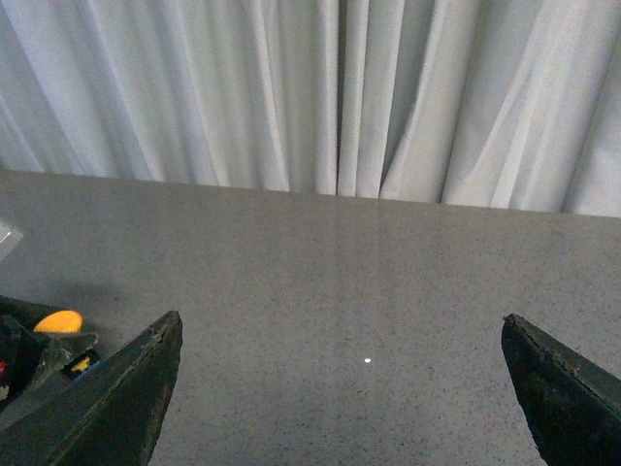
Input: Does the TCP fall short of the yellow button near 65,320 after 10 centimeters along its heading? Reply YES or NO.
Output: YES
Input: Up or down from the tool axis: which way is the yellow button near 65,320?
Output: Down
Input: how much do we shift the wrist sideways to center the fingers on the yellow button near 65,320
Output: Left: 8.8 inches
